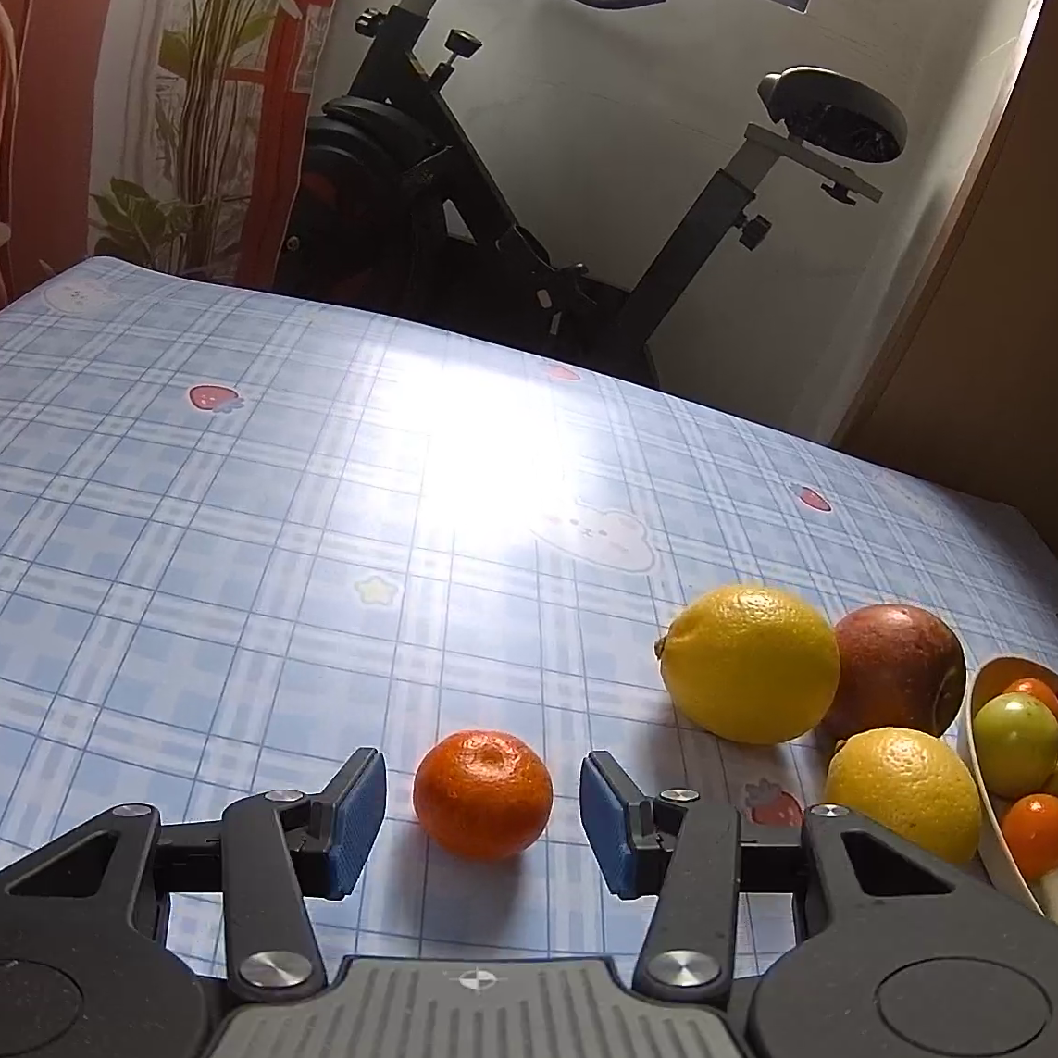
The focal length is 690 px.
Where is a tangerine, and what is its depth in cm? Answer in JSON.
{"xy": [480, 794], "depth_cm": 16.2}
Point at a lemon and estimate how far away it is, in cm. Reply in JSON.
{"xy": [748, 661], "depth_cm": 21.6}
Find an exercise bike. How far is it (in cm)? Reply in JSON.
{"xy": [388, 151], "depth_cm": 96.0}
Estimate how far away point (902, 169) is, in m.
0.791
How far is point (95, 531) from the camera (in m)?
0.239
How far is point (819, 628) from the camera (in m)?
0.221
